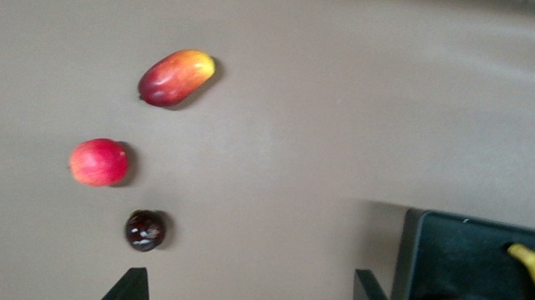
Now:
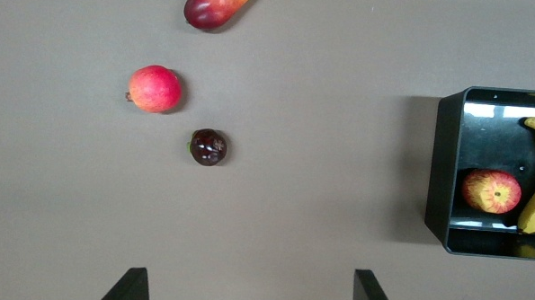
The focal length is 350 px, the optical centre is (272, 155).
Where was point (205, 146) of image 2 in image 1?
[138, 231]
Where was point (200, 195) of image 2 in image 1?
hidden
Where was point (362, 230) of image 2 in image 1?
out of view
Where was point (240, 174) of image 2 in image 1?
[180, 262]
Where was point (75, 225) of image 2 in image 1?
[6, 290]
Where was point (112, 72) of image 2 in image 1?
[67, 137]
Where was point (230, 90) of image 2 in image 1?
[180, 170]
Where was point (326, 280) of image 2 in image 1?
out of view
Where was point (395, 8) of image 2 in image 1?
[364, 103]
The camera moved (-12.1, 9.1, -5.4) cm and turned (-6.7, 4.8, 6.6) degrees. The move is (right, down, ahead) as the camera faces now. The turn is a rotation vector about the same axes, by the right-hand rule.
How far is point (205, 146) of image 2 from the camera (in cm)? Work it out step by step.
Match in image 1: (138, 231)
Lens distortion: small
Without the rotation = (138, 231) rotated by (6.7, -4.8, -6.6) degrees = (114, 208)
Disparity in x = 114 - 205 = -91 px
Pixels from centre = 114 - 272 = -158 px
Depth = (focal length × move right - pixels from centre × move ahead) / disparity = (350 × (-12.1) - (-158) × (-5.4)) / (-91) = (-4235 - 853.2) / (-91) = -5088.2 / (-91) = 55.9 cm
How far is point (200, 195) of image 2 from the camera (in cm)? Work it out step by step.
Match in image 1: hidden, so can't triangulate
Estimated depth ≈ 61.8 cm
